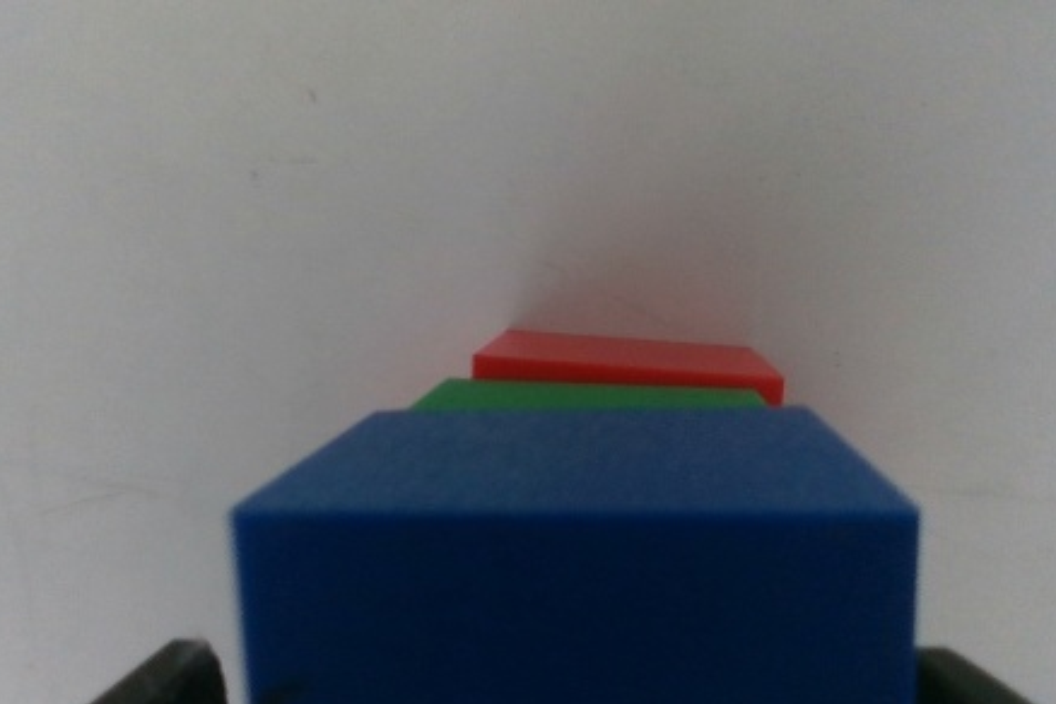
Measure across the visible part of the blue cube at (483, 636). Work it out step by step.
Actual span ≈ 6.3 cm
Opposite edges: (244, 636), (912, 636)
Span in the image = 912 - 244 = 668 px
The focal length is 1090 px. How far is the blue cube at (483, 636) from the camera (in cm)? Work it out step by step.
Distance = focal length × actual span / span in the image = 1090 × 6.3 / 668 = 10.3 cm
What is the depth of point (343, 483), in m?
0.116
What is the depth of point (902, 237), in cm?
22.0
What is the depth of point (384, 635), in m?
0.102
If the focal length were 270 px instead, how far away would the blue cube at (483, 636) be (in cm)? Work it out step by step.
Distance = focal length × actual span / span in the image = 270 × 6.3 / 668 = 2.5 cm
